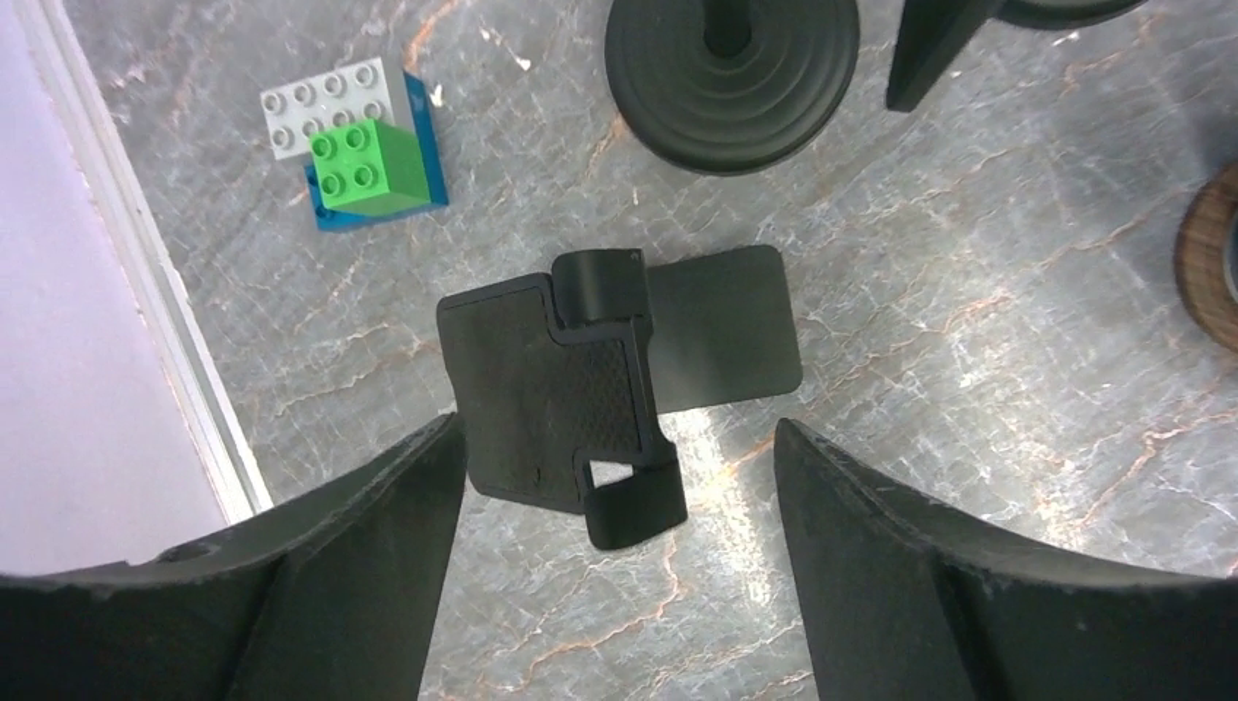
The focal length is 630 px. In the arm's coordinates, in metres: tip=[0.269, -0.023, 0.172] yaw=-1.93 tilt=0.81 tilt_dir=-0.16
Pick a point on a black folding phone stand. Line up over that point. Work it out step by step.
Black folding phone stand: at (603, 342)
Spot straight below the gripper: (621, 430)
Offset right in the image ≈ -0.006 m
Offset up in the image ≈ 0.020 m
Image right, in the arm's axes = (cos(yaw), sin(yaw)) = (cos(-1.93), sin(-1.93)) = (-0.352, -0.936)
Image up, in the arm's axes = (-sin(yaw), cos(yaw)) = (0.936, -0.352)
Move = offset right · image right + offset up · image up = -0.006 · (-0.352, -0.936) + 0.020 · (0.936, -0.352) = (0.021, -0.001) m
New position = tip + move = (0.269, -0.023) + (0.021, -0.001) = (0.290, -0.024) m
Length of the move = √(0.021² + (-0.001)²) = 0.021 m
Lined up to begin with (within 0.02 m)? 0.021 ≥ 0.02, so no
